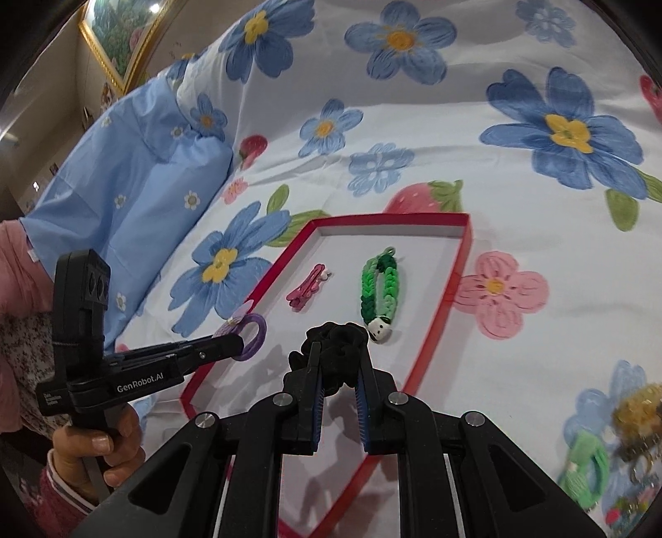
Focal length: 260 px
Camera-to-spot at (334, 419) range?
A) 6.7 inches
B) 3.5 inches
Answer: A
Camera-to-spot at (125, 227) range?
A) 35.1 inches
B) 19.6 inches
C) 62.9 inches
D) 11.0 inches
Answer: B
Camera-to-spot at (315, 236) range?
A) 33.2 inches
B) 21.1 inches
C) 13.4 inches
Answer: C
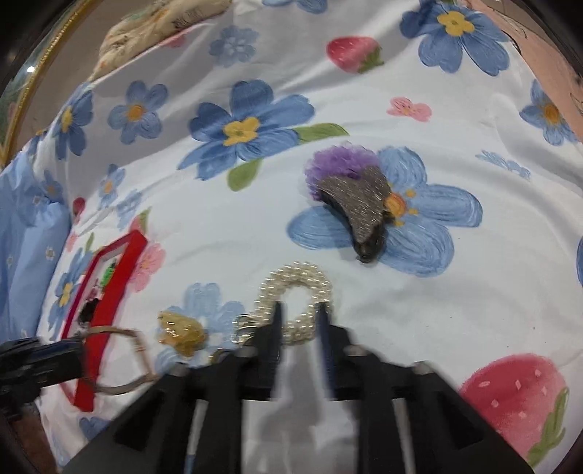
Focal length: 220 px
Camera-to-spot at (474, 291) range?
A) 7.3 inches
B) 11.4 inches
C) 4.6 inches
Answer: C
Camera-to-spot at (241, 119) range?
A) 15.4 inches
B) 8.8 inches
Answer: A
Camera-to-spot at (366, 86) range?
A) 5.8 inches
B) 13.0 inches
C) 8.7 inches
Answer: B
